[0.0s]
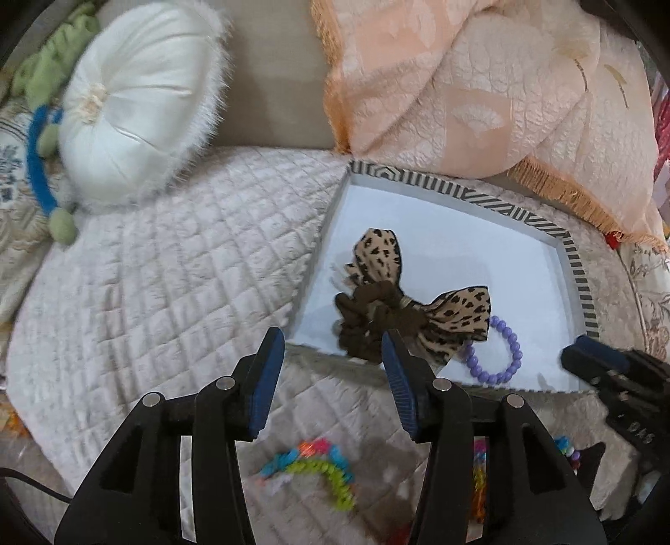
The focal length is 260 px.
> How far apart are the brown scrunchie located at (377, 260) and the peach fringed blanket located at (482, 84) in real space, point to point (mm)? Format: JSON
{"value_mm": 296}
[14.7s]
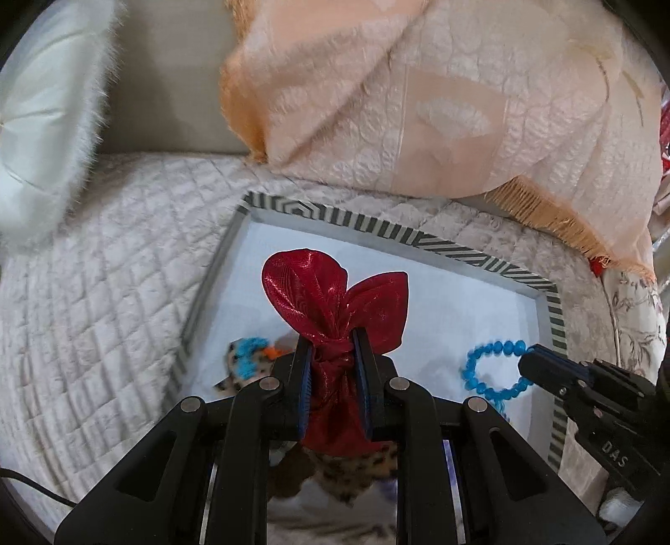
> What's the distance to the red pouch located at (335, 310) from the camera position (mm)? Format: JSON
{"value_mm": 121}
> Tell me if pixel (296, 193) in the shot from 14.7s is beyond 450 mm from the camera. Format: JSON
{"value": false}
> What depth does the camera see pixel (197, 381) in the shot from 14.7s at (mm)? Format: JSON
{"value_mm": 153}
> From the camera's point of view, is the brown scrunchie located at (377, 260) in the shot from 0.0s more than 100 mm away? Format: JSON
{"value": true}
